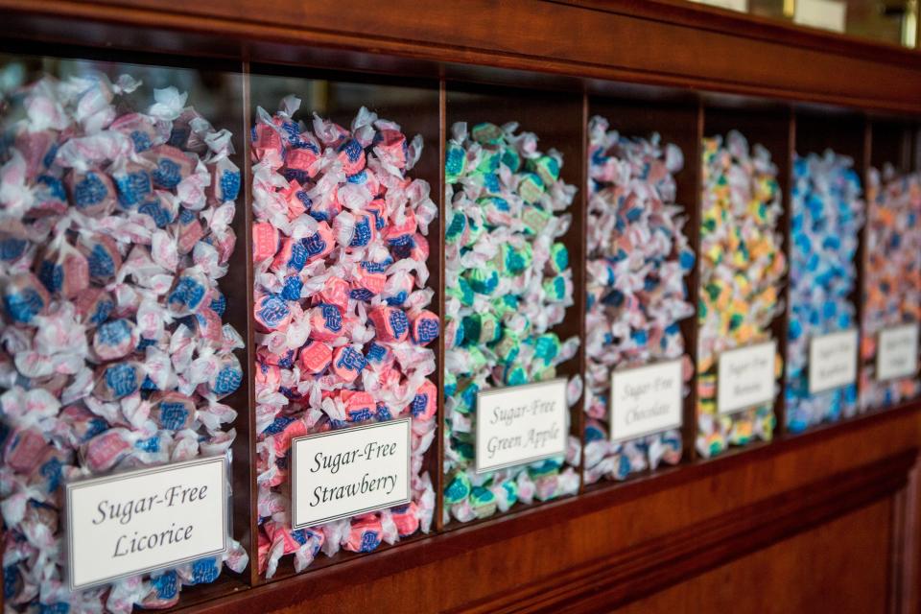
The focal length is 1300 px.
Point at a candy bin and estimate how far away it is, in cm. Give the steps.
Position in the image: (345, 317)
Edge pixels: (342, 558), (345, 82)
Span in the image = √((345 - 342)² + (558 - 82)²) = 476 px
Physical span ≈ 30.1 cm
Distance = focal length × physical span / span in the image = 1300 × 30.1 / 476 = 82.2 cm
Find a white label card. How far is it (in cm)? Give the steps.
Position in the image: (146, 521)
Edge pixels: (67, 546), (226, 492)
Span in the image = √((226 - 67)² + (546 - 492)²) = 168 px
Physical span ≈ 9.5 cm
Distance = focal length × physical span / span in the image = 1300 × 9.5 / 168 = 73.5 cm
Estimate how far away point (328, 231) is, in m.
0.811
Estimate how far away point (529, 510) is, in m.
0.911
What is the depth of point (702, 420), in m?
1.053
